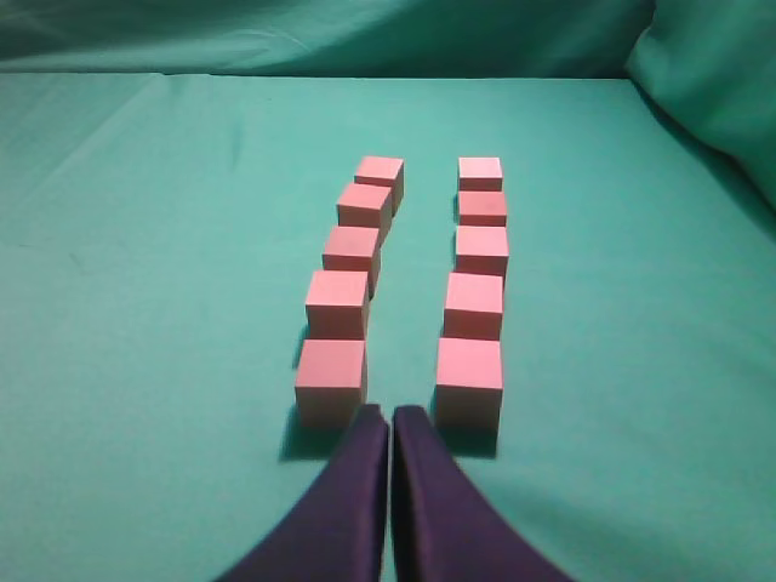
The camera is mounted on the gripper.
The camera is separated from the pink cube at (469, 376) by 10 inches.
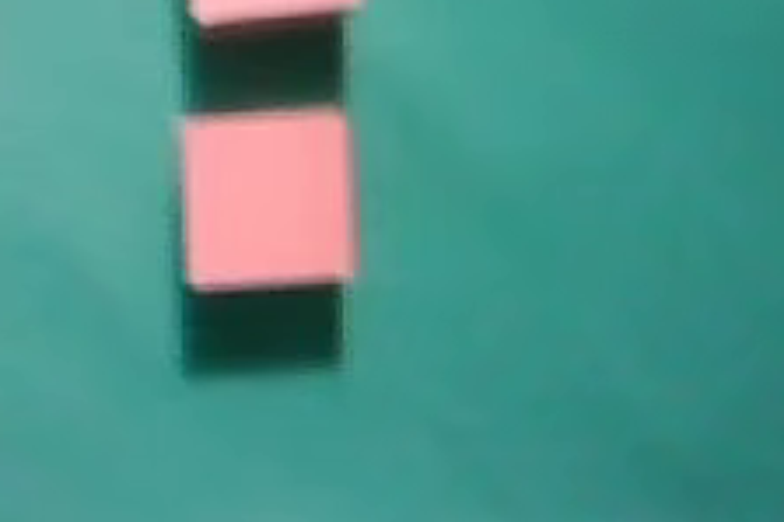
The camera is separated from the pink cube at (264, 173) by 12 inches.
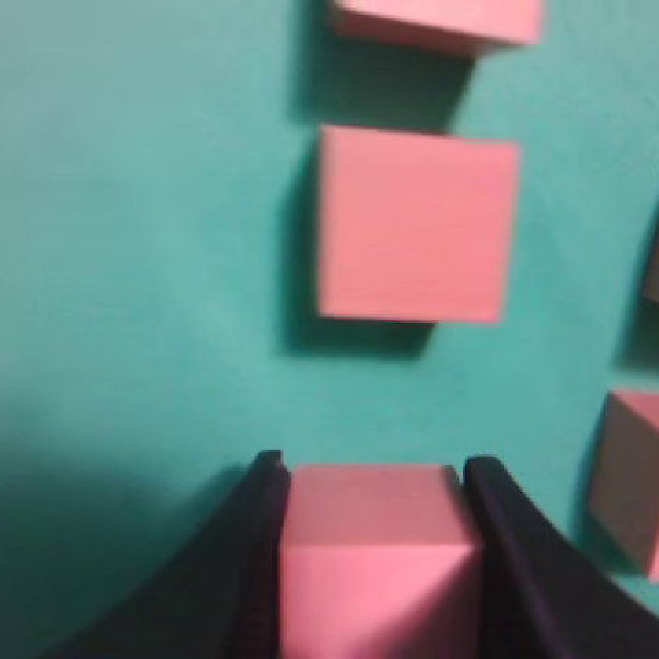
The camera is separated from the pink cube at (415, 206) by 4 inches.
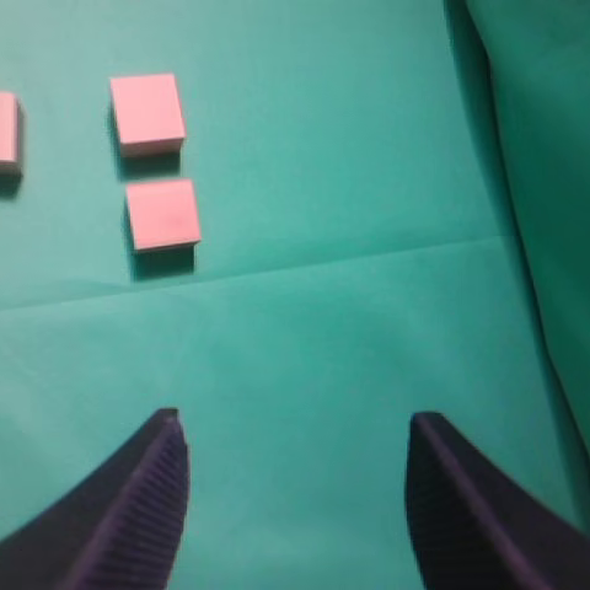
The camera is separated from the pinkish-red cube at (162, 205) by 11 inches.
